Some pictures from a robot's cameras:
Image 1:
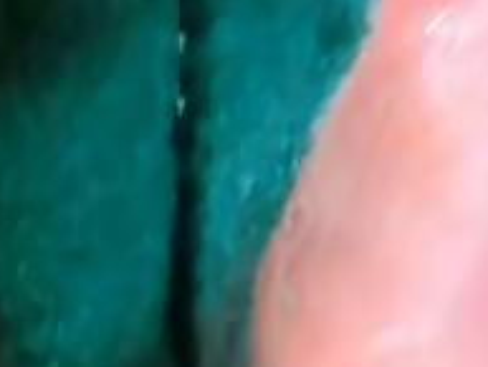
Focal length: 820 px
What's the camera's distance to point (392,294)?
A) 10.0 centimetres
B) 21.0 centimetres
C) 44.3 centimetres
A
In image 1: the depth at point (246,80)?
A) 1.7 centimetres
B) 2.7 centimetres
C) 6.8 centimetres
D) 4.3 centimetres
C
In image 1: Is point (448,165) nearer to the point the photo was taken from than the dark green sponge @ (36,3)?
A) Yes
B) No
B
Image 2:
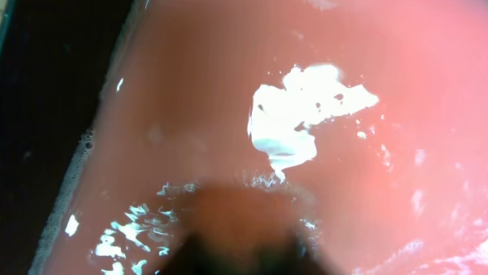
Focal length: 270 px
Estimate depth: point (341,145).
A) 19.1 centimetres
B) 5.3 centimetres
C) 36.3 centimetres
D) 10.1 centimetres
D
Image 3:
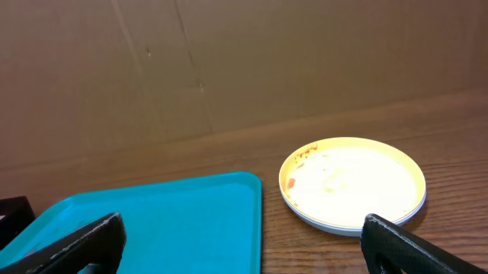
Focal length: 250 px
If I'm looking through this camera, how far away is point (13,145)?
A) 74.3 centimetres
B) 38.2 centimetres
A
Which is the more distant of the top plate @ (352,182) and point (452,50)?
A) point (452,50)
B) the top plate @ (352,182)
A
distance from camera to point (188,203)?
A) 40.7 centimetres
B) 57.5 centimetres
A
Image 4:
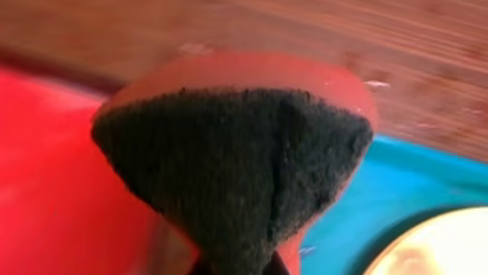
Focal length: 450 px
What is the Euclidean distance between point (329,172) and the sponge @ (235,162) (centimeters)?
1.8 centimetres
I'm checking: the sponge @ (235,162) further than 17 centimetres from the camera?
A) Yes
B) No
B
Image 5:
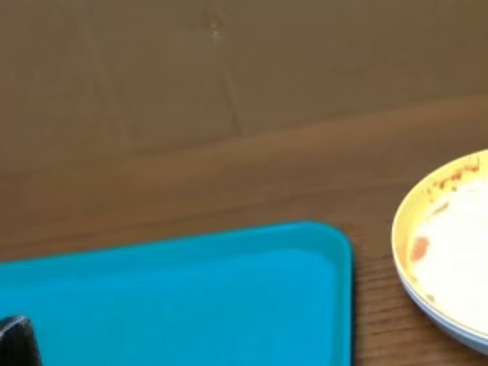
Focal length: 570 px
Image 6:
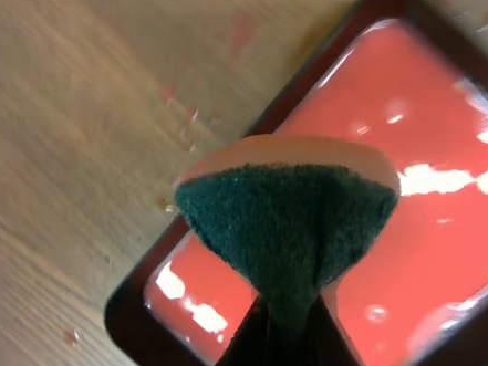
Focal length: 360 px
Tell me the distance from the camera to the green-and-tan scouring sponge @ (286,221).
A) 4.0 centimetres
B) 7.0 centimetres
B
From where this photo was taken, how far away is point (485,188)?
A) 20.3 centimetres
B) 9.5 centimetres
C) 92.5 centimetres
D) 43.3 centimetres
A
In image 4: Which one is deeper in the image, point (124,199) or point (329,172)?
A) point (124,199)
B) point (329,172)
A
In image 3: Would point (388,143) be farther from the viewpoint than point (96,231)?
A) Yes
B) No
A
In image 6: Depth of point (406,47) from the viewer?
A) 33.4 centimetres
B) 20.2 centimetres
B
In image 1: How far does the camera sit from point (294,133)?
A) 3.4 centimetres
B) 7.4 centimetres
B
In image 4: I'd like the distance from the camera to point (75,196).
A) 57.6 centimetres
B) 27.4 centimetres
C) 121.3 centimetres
B
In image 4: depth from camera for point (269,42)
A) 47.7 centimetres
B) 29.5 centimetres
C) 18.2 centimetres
B
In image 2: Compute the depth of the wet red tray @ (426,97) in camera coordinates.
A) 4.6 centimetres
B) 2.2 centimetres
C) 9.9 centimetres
C
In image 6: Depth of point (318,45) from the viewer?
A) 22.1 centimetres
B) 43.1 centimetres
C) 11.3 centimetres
A
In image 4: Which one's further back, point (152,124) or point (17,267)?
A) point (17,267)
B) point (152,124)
A
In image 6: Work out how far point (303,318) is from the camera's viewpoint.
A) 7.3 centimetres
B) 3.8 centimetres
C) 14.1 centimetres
A
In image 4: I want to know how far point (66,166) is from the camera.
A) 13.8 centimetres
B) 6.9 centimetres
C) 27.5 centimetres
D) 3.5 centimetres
C
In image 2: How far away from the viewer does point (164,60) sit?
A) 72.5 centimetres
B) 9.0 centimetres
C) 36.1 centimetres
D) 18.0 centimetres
B
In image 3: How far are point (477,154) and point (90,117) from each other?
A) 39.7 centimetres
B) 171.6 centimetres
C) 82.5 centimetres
C
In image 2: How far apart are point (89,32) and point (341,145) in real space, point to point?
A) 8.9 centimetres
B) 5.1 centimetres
A
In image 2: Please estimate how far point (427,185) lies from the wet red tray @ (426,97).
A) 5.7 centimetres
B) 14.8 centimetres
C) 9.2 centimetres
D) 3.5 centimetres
D
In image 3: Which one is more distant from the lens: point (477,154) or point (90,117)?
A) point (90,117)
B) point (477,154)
A
